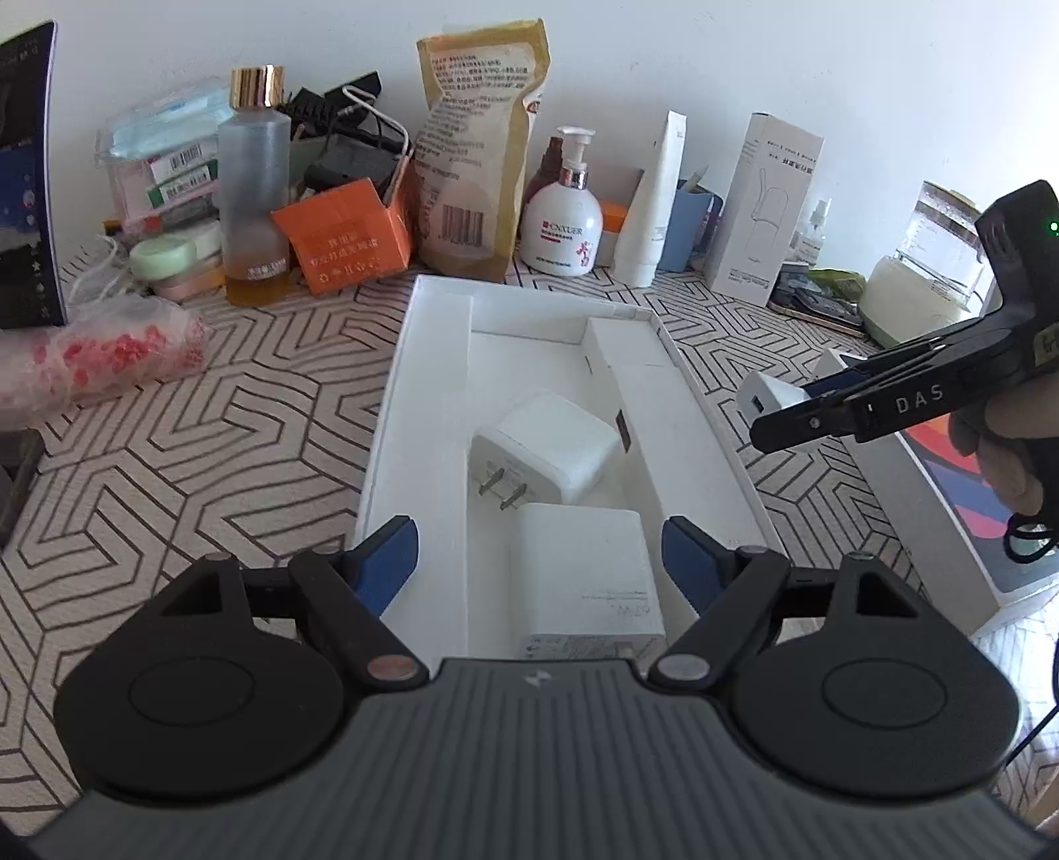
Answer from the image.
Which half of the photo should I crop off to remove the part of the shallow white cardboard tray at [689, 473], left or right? right
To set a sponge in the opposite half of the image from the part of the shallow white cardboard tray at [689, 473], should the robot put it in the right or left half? left
